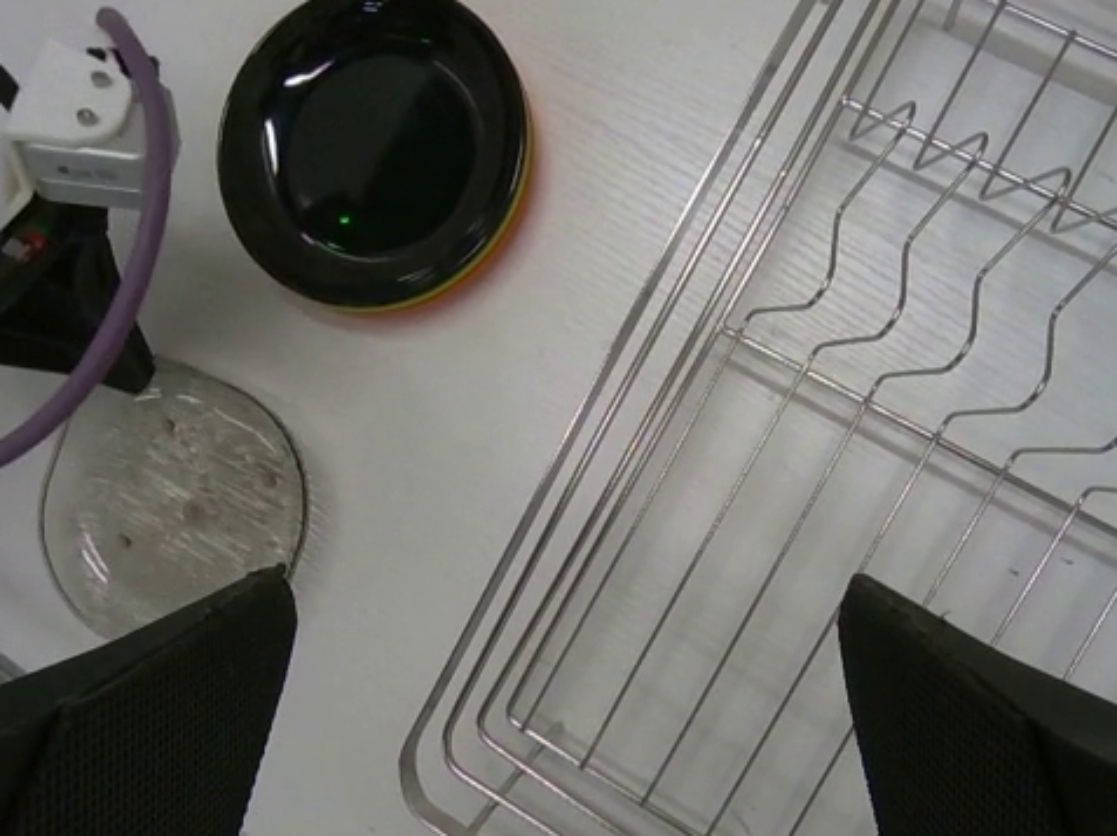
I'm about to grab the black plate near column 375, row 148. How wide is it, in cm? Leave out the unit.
14.8

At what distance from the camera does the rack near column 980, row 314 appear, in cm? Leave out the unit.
39.3

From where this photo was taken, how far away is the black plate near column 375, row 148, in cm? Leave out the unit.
42.9

